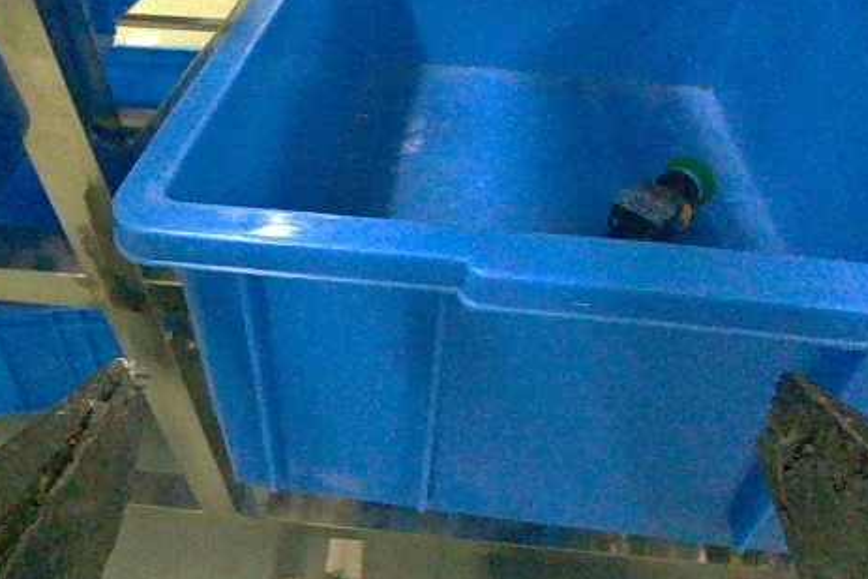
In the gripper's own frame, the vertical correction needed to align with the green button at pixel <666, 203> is 16.3 centimeters down.
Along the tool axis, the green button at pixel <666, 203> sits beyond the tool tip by 35.2 centimeters.
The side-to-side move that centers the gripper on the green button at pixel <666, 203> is 17.1 centimeters right.
